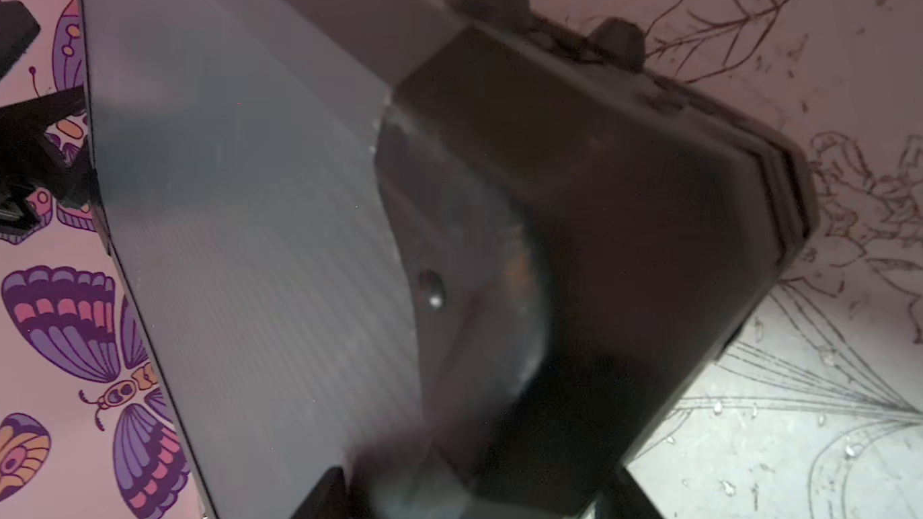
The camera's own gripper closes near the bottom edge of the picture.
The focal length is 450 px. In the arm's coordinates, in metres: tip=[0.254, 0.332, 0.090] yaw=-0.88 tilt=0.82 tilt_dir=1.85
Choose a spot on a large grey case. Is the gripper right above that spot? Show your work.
Large grey case: pixel (257, 187)
Going straight down, the gripper lands at: (475, 493)
Gap right in the picture ≈ -0.054 m
Gap up in the picture ≈ 0.057 m
Picture right, in the arm's axes = (cos(yaw), sin(yaw)) = (cos(-0.88), sin(-0.88)) = (0.637, -0.771)
Picture up, in the arm's axes = (-sin(yaw), cos(yaw)) = (0.771, 0.637)
Move = gap right × picture right + gap up × picture up = -0.054 × (0.637, -0.771) + 0.057 × (0.771, 0.637) = (0.010, 0.078) m
Goal = tip + move = (0.254, 0.332) + (0.010, 0.078) = (0.264, 0.410) m
Length of the move = √(0.010² + 0.078²) = 0.079 m
Lined up (within 0.02 m)? 0.079 ≥ 0.02, so no
